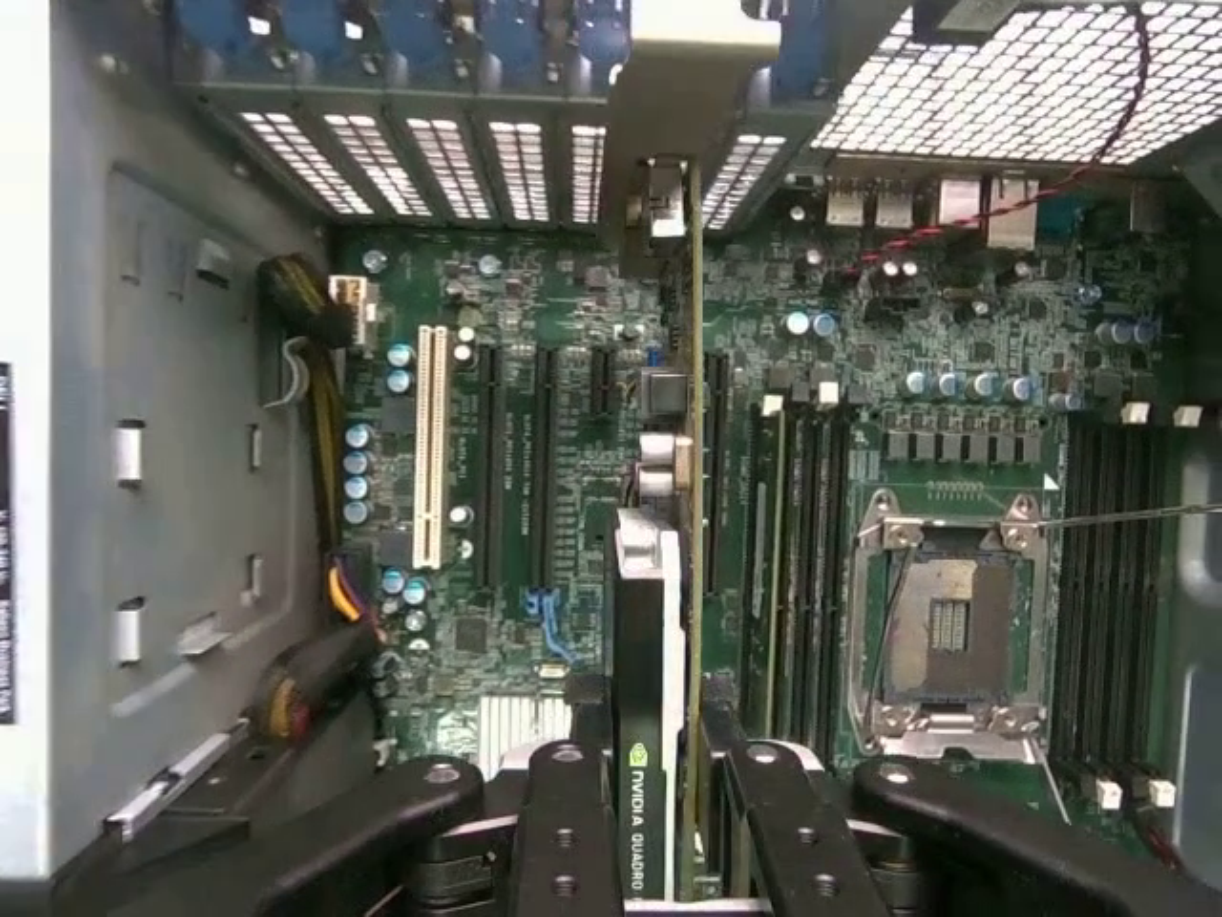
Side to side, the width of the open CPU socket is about eight centimetres.
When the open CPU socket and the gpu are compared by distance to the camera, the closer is the gpu.
